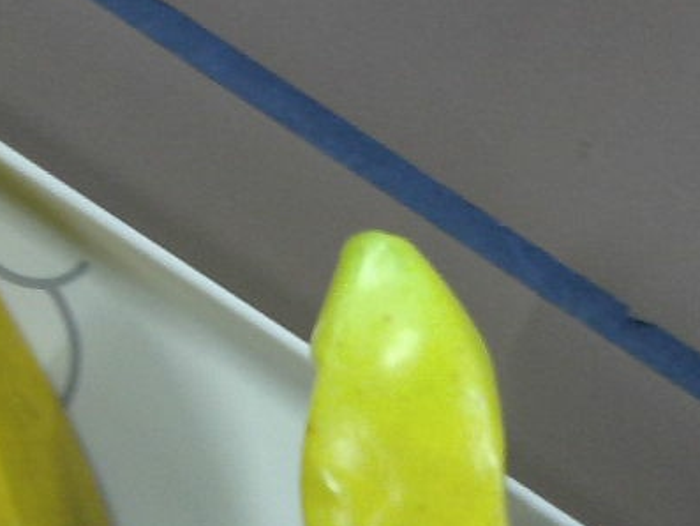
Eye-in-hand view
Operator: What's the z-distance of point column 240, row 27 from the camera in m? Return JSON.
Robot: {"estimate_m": 0.197}
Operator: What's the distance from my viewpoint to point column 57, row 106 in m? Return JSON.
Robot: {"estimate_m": 0.190}
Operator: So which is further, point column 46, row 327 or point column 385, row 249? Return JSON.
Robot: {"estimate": "point column 46, row 327"}
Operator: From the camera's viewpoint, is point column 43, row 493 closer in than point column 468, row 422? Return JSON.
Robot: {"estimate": false}
